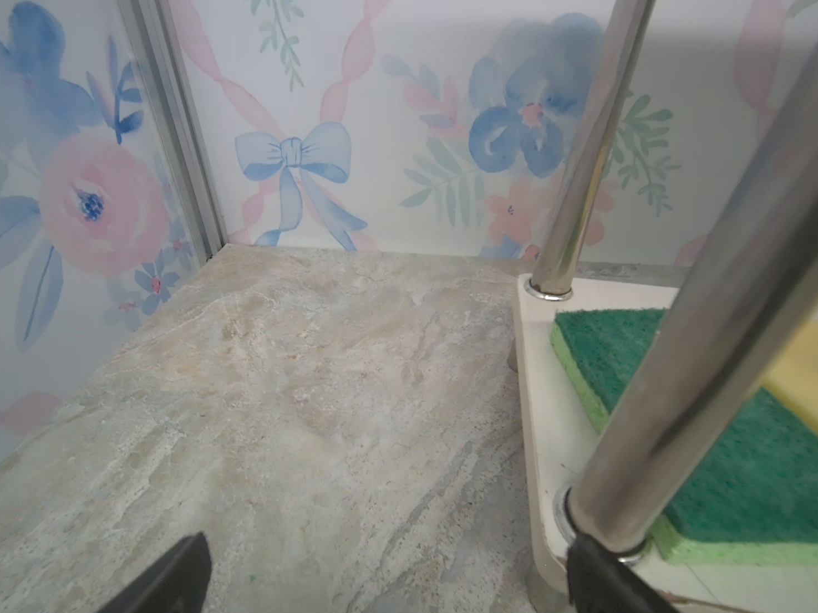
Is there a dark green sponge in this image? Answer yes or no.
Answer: yes
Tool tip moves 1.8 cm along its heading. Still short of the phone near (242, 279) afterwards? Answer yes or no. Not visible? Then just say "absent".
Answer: absent
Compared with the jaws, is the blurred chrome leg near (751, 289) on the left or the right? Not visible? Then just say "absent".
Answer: right
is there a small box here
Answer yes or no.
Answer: no
